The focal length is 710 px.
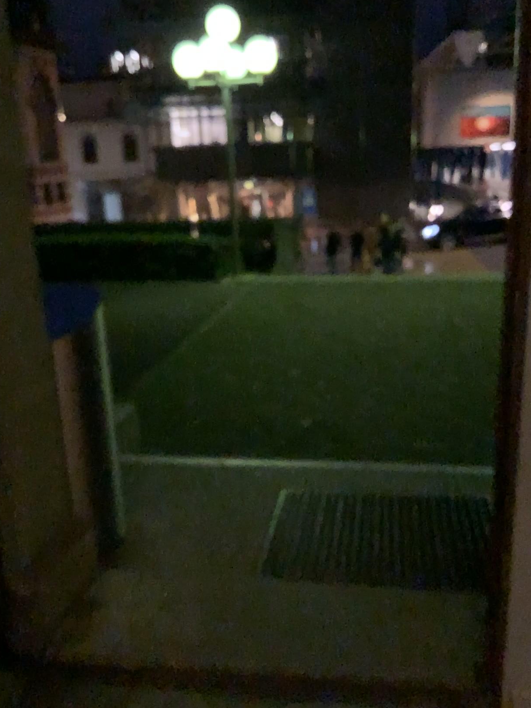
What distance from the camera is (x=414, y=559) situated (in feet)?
8.67

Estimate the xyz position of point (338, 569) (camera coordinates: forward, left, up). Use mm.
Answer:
(2610, -271, -796)

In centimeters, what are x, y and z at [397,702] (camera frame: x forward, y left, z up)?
(197, -37, -98)

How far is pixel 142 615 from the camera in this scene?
2.39 meters

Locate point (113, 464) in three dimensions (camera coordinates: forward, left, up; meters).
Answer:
(2.92, 0.62, -0.46)

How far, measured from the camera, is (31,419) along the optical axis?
2292 millimetres

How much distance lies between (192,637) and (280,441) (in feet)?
8.67

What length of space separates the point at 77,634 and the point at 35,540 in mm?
336

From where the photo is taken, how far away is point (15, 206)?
2.10m

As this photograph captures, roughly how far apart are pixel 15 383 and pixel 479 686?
163 cm

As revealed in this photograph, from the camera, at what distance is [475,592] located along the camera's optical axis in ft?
8.09

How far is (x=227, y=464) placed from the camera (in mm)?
3778

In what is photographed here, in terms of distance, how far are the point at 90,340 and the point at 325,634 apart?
131 cm

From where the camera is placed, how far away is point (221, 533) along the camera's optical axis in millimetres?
2953

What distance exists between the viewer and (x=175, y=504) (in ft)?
10.7

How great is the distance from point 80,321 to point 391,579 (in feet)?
4.73

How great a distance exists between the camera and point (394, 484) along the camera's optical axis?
335 cm
